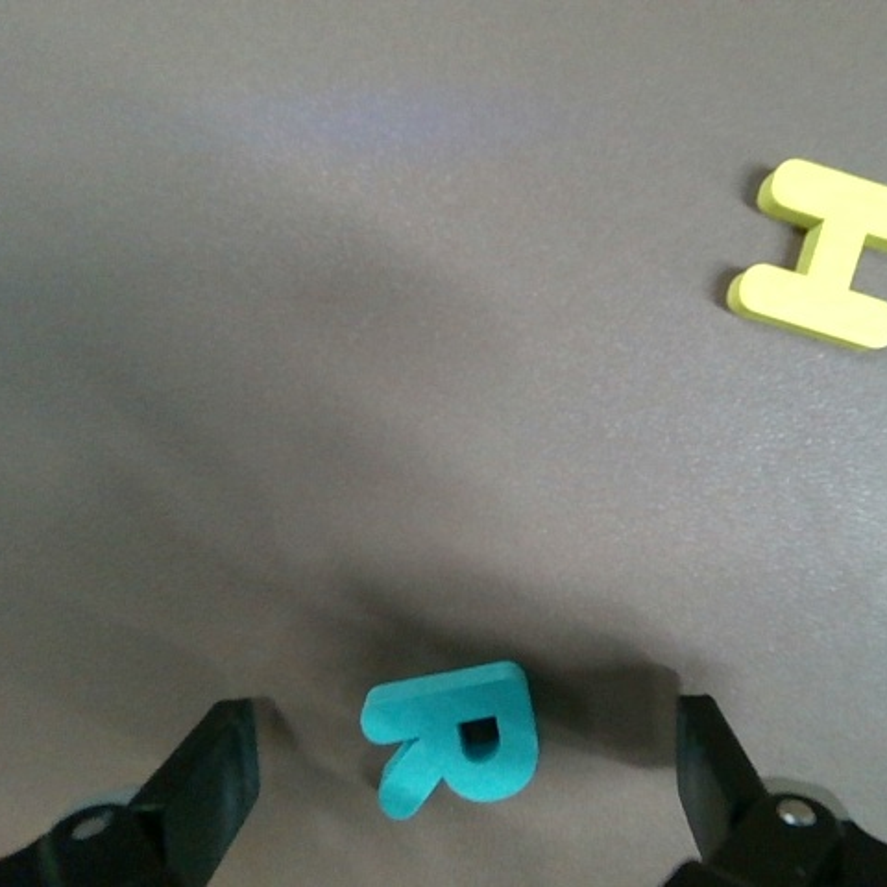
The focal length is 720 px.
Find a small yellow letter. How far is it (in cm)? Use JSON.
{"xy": [849, 211], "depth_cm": 13.4}
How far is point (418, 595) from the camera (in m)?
0.147
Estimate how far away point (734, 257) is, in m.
0.142
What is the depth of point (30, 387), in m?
0.144
